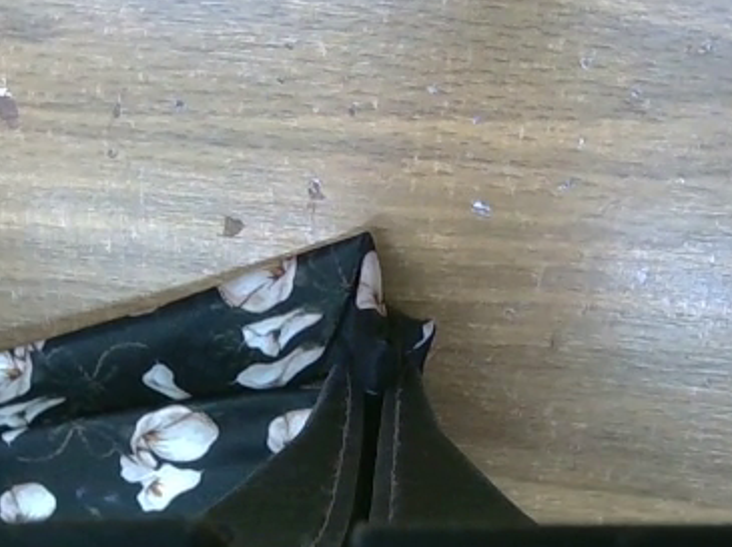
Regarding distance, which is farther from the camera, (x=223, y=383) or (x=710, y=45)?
(x=223, y=383)

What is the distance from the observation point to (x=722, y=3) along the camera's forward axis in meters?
0.12

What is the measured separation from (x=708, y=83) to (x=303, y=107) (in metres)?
0.07

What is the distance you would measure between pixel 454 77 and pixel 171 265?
0.210ft

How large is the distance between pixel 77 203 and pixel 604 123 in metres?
0.10

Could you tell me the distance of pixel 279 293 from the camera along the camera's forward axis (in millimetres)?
148

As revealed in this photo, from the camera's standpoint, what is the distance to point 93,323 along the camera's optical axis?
16.0cm

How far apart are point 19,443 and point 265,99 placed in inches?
3.58

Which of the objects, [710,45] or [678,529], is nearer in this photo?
[678,529]

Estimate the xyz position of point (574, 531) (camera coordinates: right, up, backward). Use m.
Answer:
(0.009, -0.011, -0.033)

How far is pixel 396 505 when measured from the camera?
0.08 meters

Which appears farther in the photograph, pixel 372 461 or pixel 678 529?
pixel 372 461

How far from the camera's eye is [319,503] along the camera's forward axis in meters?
0.08

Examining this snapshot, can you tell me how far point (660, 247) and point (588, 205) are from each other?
0.050 feet

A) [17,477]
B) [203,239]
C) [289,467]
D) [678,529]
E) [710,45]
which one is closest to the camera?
[678,529]

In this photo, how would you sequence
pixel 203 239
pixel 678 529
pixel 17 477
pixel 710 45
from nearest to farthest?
pixel 678 529, pixel 710 45, pixel 203 239, pixel 17 477

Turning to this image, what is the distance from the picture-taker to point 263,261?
0.15 meters

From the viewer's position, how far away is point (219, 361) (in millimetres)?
155

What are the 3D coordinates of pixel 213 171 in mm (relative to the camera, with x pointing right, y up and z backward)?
(-27, 19, -145)

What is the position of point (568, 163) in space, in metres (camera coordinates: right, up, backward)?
(0.035, 0.019, -0.134)

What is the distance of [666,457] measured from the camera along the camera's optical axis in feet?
0.49

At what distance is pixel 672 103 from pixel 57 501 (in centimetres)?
14.6

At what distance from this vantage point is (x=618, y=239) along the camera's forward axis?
0.14 metres
